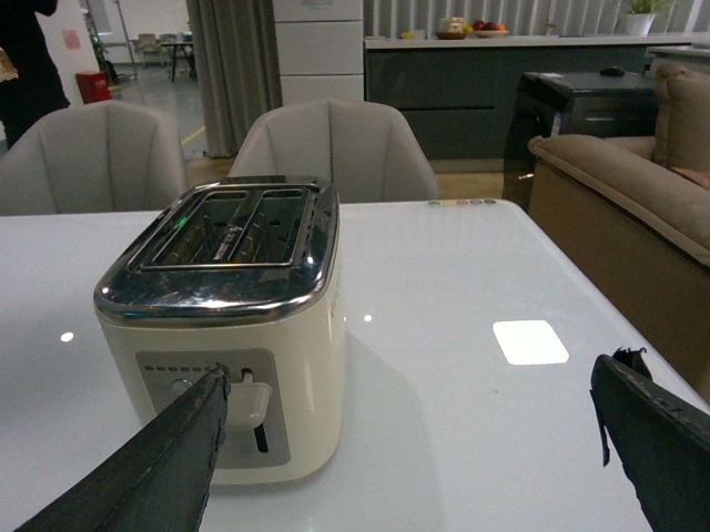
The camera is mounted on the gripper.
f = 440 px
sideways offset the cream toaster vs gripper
3.0 inches left
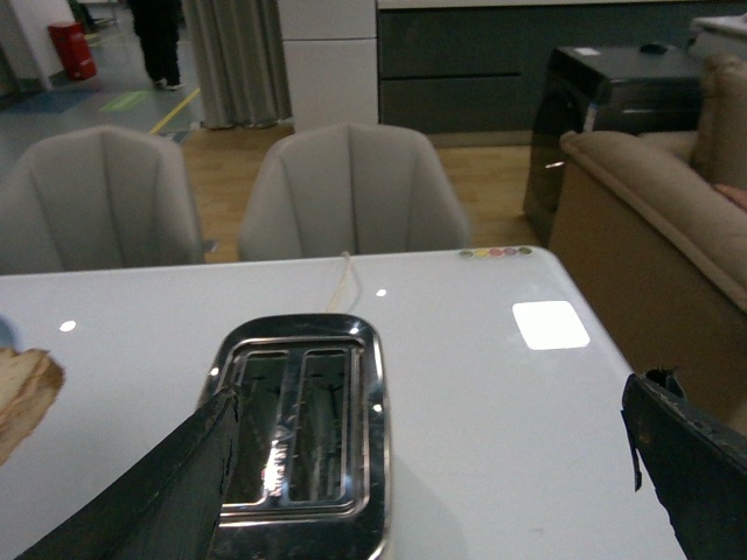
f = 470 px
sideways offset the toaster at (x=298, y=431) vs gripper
2.7 inches left
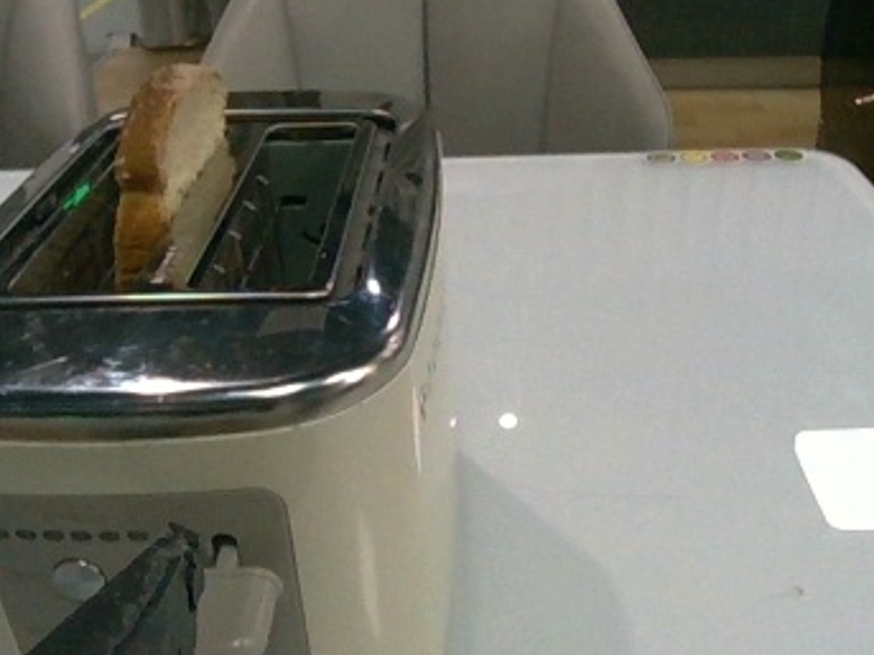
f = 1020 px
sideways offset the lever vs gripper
2.8 inches left
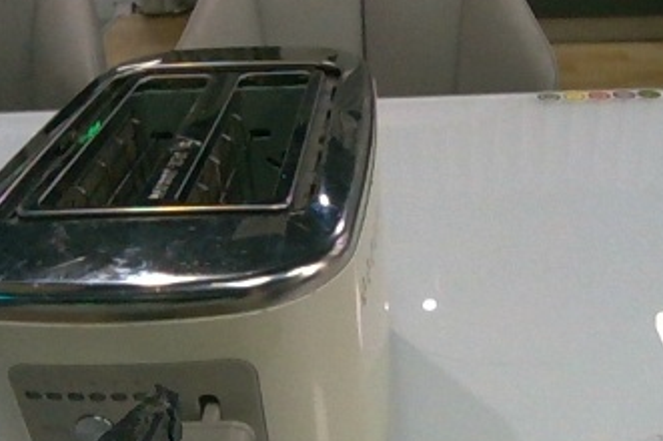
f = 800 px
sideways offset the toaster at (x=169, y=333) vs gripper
3.3 inches left
